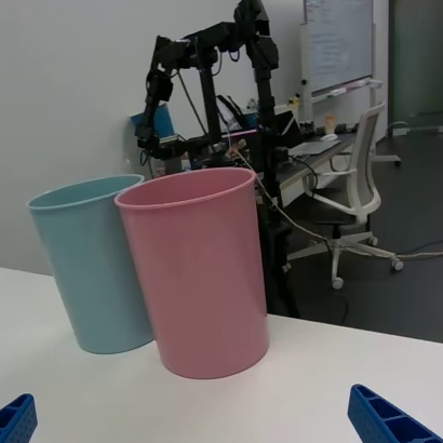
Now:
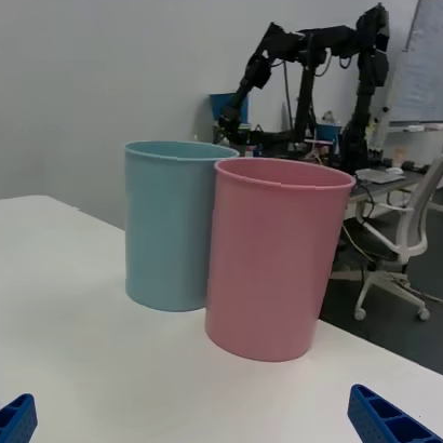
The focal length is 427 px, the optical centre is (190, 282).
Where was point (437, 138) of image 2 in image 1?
[362, 95]
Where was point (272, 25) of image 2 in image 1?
[159, 38]
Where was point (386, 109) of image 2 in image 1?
[304, 82]
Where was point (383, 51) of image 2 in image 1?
[266, 35]
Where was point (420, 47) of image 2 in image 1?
[318, 15]
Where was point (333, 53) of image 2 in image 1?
[221, 50]
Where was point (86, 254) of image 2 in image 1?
[34, 315]
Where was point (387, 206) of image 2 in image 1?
[332, 174]
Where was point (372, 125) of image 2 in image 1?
[295, 101]
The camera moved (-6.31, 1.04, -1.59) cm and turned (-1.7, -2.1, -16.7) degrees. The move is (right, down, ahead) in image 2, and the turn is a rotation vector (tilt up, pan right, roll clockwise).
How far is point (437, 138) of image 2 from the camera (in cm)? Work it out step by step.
In image 1: (362, 95)
Lens distortion: small
Corrected for the turn = (362, 95) rotated by (1.7, 2.1, 16.7) degrees = (433, 138)
Parallax in x = 433 - 437 = -4 px, too small to triangulate
Depth ~ 413.6 cm
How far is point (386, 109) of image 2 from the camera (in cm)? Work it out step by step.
In image 1: (304, 82)
Lens distortion: small
Corrected for the turn = (304, 82) rotated by (1.7, 2.1, 16.7) degrees = (379, 109)
Parallax in x = 379 - 386 = -7 px, too small to triangulate
Depth ~ 306.1 cm
